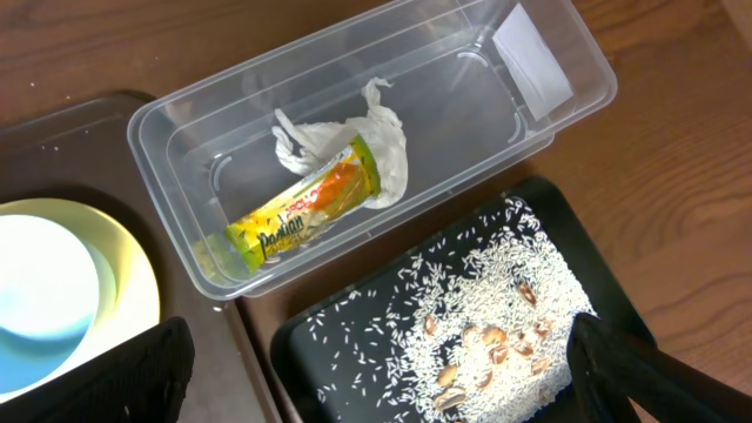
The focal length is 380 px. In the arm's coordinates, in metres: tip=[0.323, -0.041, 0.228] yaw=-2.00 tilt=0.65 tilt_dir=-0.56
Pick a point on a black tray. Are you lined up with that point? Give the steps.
Black tray: pixel (301, 357)
Going straight down, the gripper lands at: (347, 309)
Error right in the picture ≈ -0.038 m
Error up in the picture ≈ -0.039 m
Picture right, in the arm's axes = (cos(yaw), sin(yaw)) = (cos(-2.00), sin(-2.00)) = (-0.416, -0.909)
Picture up, in the arm's axes = (-sin(yaw), cos(yaw)) = (0.909, -0.416)
Move = error right × picture right + error up × picture up = -0.038 × (-0.416, -0.909) + (-0.039) × (0.909, -0.416) = (-0.020, 0.051) m
Target = tip + move = (0.323, -0.041) + (-0.020, 0.051) = (0.303, 0.010) m
Length of the move = √((-0.020)² + 0.051²) = 0.055 m
Lined up (within 0.02 m)? 0.055 ≥ 0.02, so no
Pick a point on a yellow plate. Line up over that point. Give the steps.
Yellow plate: pixel (100, 230)
Going straight down, the gripper lands at: (347, 309)
Error right in the picture ≈ -0.196 m
Error up in the picture ≈ 0.061 m
Picture right, in the arm's axes = (cos(yaw), sin(yaw)) = (cos(-2.00), sin(-2.00)) = (-0.416, -0.909)
Picture up, in the arm's axes = (-sin(yaw), cos(yaw)) = (0.909, -0.416)
Move = error right × picture right + error up × picture up = -0.196 × (-0.416, -0.909) + 0.061 × (0.909, -0.416) = (0.137, 0.153) m
Target = tip + move = (0.323, -0.041) + (0.137, 0.153) = (0.460, 0.112) m
Length of the move = √(0.137² + 0.153²) = 0.205 m
Lined up before the move (within 0.02 m)? 0.205 ≥ 0.02, so no
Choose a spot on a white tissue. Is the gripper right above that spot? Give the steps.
White tissue: pixel (320, 140)
Going straight down, the gripper lands at: (347, 309)
Error right in the picture ≈ -0.027 m
Error up in the picture ≈ 0.138 m
Picture right, in the arm's axes = (cos(yaw), sin(yaw)) = (cos(-2.00), sin(-2.00)) = (-0.416, -0.909)
Picture up, in the arm's axes = (-sin(yaw), cos(yaw)) = (0.909, -0.416)
Move = error right × picture right + error up × picture up = -0.027 × (-0.416, -0.909) + 0.138 × (0.909, -0.416) = (0.137, -0.033) m
Target = tip + move = (0.323, -0.041) + (0.137, -0.033) = (0.460, -0.074) m
Length of the move = √(0.137² + (-0.033)²) = 0.141 m
Lined up (within 0.02 m)? 0.141 ≥ 0.02, so no
